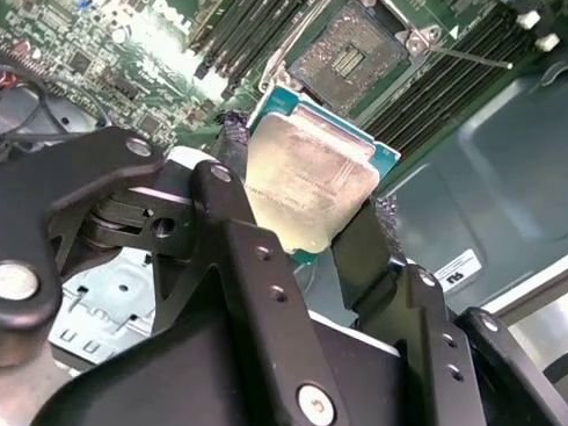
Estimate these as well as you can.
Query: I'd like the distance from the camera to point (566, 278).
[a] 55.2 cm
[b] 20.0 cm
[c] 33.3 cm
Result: [b] 20.0 cm
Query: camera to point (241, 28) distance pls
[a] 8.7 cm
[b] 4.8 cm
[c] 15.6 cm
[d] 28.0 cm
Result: [d] 28.0 cm
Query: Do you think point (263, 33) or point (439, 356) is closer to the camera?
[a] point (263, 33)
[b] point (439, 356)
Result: [b] point (439, 356)
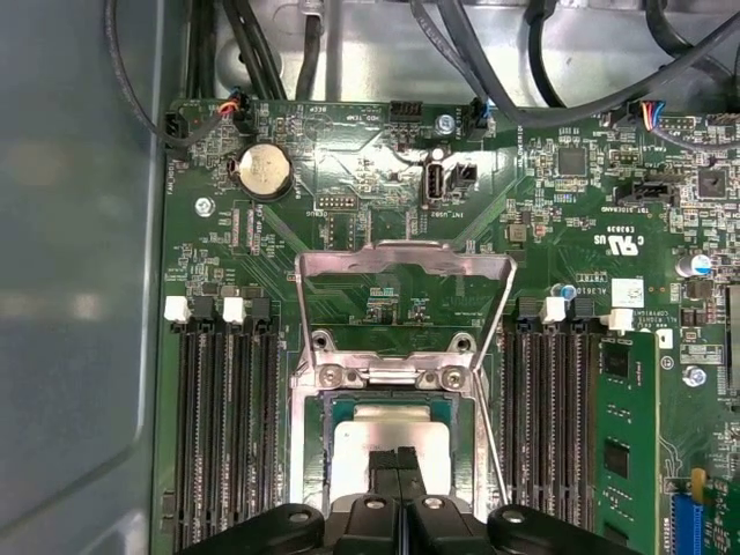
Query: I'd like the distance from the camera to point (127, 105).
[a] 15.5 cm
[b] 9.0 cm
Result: [a] 15.5 cm
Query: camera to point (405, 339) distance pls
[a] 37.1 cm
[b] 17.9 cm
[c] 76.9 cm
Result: [b] 17.9 cm
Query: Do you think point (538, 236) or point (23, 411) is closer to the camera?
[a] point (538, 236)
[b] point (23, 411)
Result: [b] point (23, 411)
